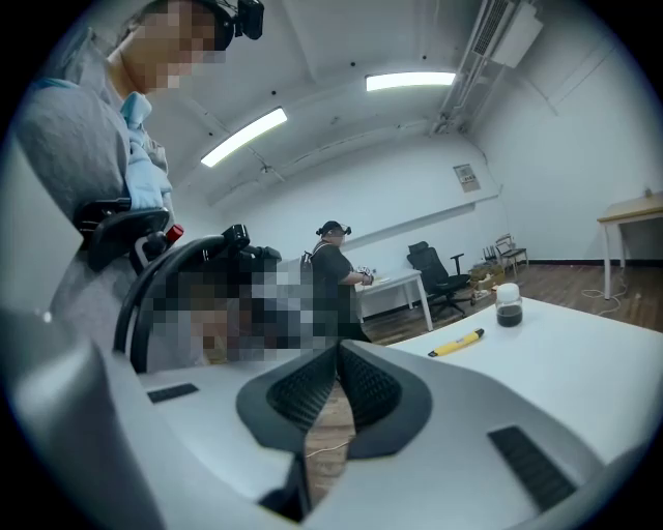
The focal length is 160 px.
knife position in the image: (456, 343)
